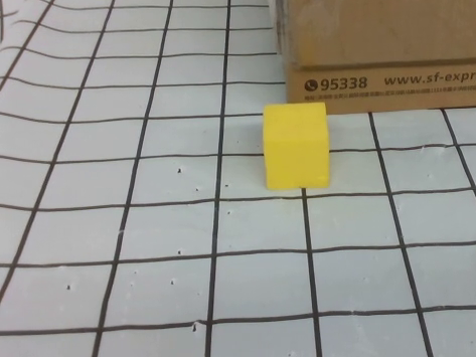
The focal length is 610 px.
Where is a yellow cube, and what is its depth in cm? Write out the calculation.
Pixel: (297, 145)
Edge pixels: (294, 104), (298, 187)
Size in the image = sqrt((298 - 294)^2 + (187 - 104)^2) = 83 px
Physical size: about 4.8 cm
Depth = focal length * physical size / size in the image = 610 * 4.8 / 83 = 35.3 cm
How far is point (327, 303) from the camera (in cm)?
28.9
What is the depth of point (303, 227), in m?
0.325
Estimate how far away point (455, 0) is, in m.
0.347
